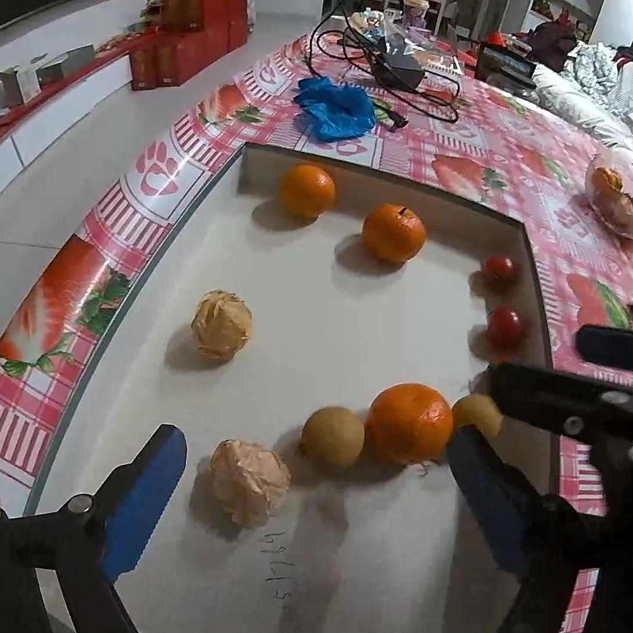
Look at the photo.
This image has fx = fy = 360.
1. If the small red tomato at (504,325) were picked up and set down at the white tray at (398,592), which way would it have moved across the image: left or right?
left
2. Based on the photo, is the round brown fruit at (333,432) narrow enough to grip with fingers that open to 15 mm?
No
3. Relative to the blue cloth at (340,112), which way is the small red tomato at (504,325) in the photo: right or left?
right
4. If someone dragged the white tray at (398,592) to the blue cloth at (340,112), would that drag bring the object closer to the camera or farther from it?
farther
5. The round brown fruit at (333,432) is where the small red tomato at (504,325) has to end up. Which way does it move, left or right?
left
